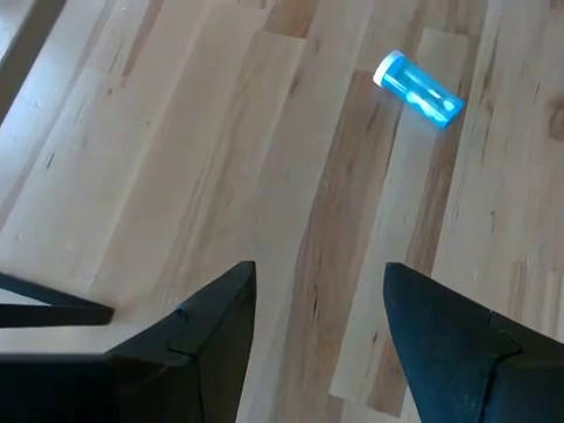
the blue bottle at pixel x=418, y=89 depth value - 266 millimeters
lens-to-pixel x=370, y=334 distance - 241 millimeters
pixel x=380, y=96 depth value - 286 millimeters
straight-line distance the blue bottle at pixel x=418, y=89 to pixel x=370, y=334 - 171 millimeters
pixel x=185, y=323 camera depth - 68 millimeters
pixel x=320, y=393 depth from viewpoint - 235 millimeters
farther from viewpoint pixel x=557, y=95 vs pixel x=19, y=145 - Pixel x=19, y=145
